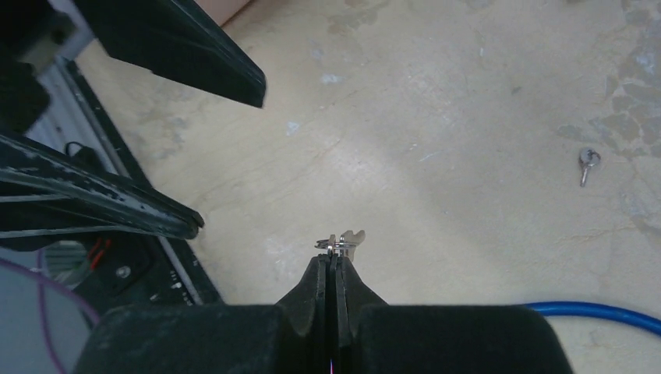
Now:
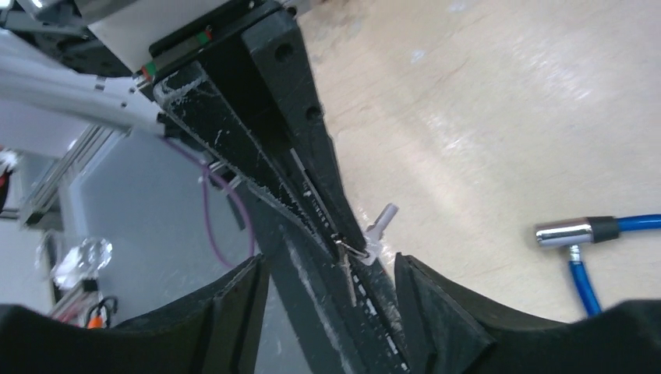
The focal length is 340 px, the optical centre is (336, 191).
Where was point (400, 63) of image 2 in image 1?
[274, 134]
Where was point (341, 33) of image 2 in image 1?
[208, 95]
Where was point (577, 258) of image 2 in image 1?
hidden
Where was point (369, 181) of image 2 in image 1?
[247, 269]
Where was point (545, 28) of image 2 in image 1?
[414, 109]
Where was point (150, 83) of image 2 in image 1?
moved
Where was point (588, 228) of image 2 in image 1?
hidden
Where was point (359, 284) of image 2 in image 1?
out of view
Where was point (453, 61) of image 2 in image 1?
[329, 136]
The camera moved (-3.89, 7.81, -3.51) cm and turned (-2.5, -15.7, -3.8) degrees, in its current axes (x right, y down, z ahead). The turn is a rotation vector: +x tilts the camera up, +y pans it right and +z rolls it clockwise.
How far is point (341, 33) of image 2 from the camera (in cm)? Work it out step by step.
Match in image 1: (208, 95)
Lens distortion: small
Corrected for the turn = (208, 95) rotated by (2.5, 15.7, 3.8) degrees = (312, 80)
Shift in y = 80 − 33 = 47 px
Pixels from centre = 80 − 191 = -111 px
Depth = (focal length × move down − pixels from centre × move ahead) / shift = (340 × 7.81 − (-111) × (-3.51)) / 47 = (2655.4 − 389.61) / 47 = 2265.79 / 47 = 48.2 cm
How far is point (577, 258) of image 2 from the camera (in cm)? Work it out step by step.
Match in image 1: hidden, so can't triangulate
Depth by eye ≈ 29.1 cm
